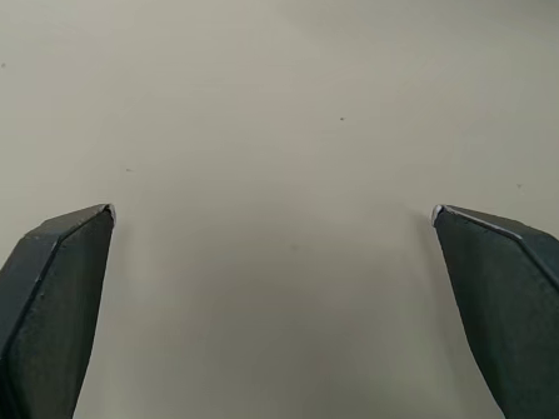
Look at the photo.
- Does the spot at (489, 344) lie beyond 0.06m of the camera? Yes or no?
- yes
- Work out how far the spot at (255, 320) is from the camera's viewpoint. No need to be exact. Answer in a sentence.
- Looking through the camera, the spot at (255, 320) is about 0.10m away.
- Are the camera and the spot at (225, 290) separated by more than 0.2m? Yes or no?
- no
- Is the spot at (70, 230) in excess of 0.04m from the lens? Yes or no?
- yes
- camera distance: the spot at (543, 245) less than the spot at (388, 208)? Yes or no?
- yes
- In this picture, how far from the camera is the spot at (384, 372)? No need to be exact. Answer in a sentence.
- Seen from the camera, the spot at (384, 372) lies at a depth of 0.10m.
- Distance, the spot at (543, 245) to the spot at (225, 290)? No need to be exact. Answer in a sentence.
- The spot at (225, 290) lies at a distance from the spot at (543, 245) of about 0.06m.
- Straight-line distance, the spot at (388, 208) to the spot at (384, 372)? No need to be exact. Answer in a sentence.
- Measured in 3D, the distance from the spot at (388, 208) to the spot at (384, 372) is 0.04m.
